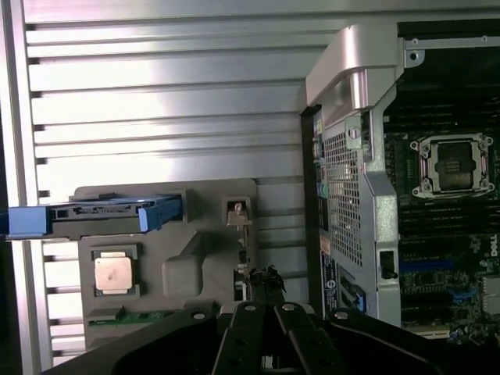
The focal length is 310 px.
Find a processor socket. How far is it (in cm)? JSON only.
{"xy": [454, 160], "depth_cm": 36.2}
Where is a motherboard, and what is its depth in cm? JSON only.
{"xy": [441, 133], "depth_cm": 36.2}
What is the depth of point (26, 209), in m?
0.216
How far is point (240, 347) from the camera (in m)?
0.083
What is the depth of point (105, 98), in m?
0.371
